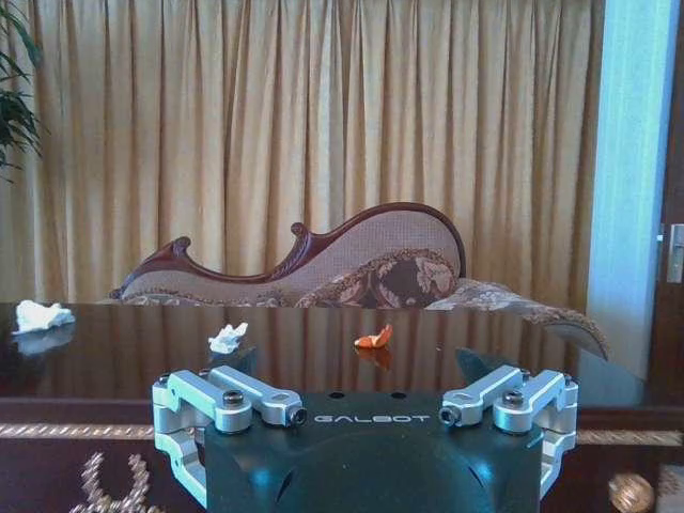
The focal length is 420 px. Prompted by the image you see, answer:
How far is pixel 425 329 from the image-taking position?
693 millimetres

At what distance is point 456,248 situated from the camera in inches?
80.61

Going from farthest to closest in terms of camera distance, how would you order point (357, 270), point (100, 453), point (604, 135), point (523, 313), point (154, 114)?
point (154, 114), point (604, 135), point (357, 270), point (523, 313), point (100, 453)

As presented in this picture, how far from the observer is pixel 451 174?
258.6 centimetres

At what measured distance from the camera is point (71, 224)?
2.478 meters

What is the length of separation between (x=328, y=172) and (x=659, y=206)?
1617 millimetres

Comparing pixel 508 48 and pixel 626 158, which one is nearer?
pixel 626 158

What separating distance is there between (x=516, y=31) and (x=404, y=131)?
0.925 metres

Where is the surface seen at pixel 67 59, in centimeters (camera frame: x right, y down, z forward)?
(-158.7, -117.0, 242.6)

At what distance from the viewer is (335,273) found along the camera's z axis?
1.957 metres

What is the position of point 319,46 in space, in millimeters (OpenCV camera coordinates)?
(-116, -1256, 2462)

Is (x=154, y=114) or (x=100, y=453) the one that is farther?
(x=154, y=114)

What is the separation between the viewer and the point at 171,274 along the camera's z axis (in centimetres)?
197.9

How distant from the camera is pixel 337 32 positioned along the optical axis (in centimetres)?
246.5

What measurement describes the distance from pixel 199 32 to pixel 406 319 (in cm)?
243.5

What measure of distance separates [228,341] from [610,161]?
7.210 feet

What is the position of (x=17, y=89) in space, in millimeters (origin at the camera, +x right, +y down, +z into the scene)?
(-1875, -990, 2418)

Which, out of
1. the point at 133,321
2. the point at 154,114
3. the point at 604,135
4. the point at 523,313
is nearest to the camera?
the point at 133,321

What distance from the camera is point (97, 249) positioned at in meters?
2.538

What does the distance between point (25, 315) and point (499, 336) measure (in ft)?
2.451

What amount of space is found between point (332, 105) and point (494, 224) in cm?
124.0

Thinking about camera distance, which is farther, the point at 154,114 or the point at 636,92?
the point at 154,114

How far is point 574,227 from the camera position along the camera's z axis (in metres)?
2.639
